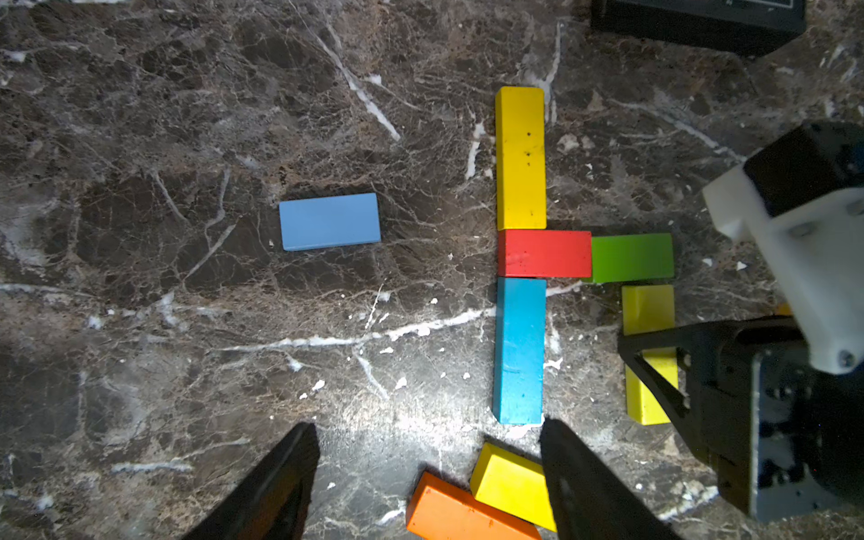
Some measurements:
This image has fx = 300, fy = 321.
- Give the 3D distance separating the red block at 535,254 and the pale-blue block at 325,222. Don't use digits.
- Five inches
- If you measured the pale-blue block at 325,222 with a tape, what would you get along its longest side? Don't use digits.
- Two inches
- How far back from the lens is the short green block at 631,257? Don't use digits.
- Eight inches
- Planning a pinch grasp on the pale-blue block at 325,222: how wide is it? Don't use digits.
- One inch
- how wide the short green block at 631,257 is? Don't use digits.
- One inch
